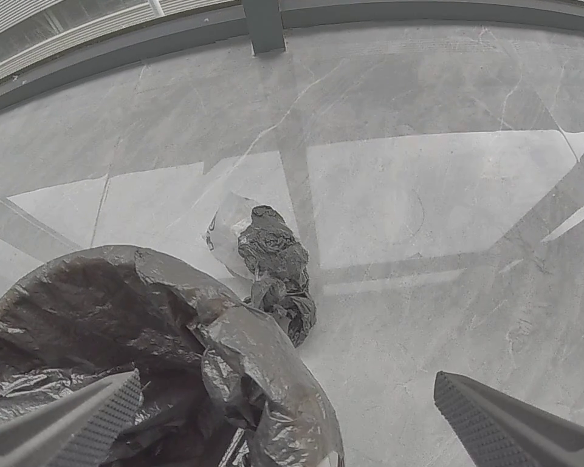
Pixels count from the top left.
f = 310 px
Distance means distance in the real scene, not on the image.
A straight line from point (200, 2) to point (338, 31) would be 32.5cm long.
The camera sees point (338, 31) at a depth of 57.5cm.
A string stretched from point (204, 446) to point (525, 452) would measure 26.3cm.
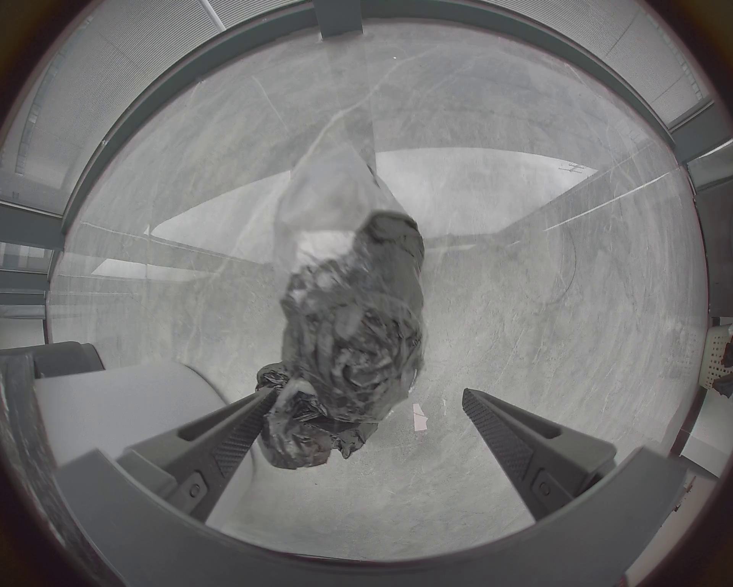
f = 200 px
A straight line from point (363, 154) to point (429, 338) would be 16.1cm long.
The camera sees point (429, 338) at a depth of 14.6cm.
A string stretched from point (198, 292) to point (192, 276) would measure 2.0cm.
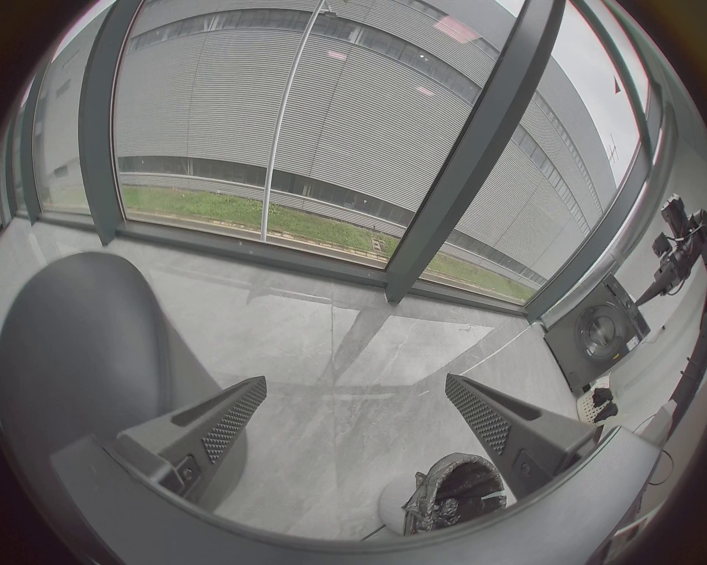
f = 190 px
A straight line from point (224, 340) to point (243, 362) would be 9.7cm long.
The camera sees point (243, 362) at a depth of 49.2cm.
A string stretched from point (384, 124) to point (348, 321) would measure 70.8cm.
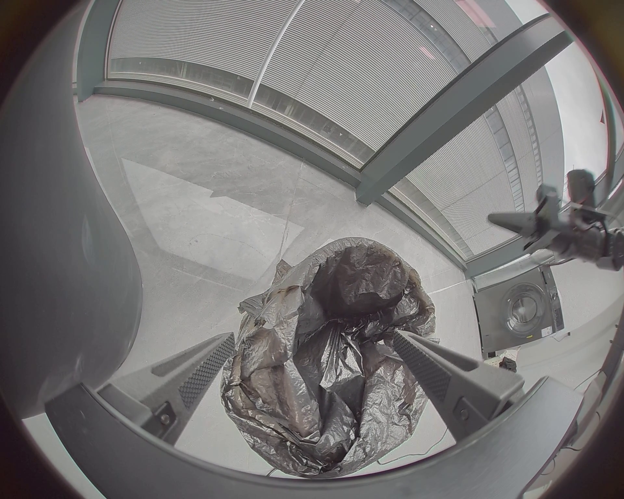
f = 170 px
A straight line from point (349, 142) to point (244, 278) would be 65.4cm long.
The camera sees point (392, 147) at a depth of 55.9cm.
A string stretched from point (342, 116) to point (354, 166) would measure 23.6cm.
